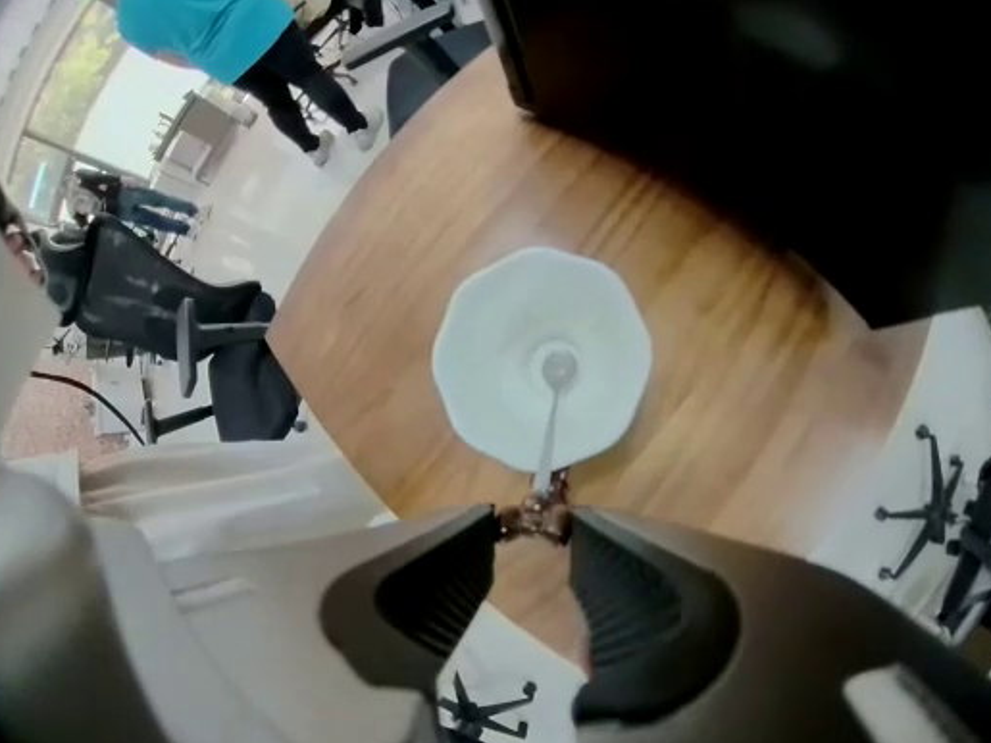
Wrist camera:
Width-wise, the cup comes in at 0.10 m.
The distance separating the cup seen at x=487, y=370 and the thin spoon seen at x=549, y=418 is roughly 0.04 m.
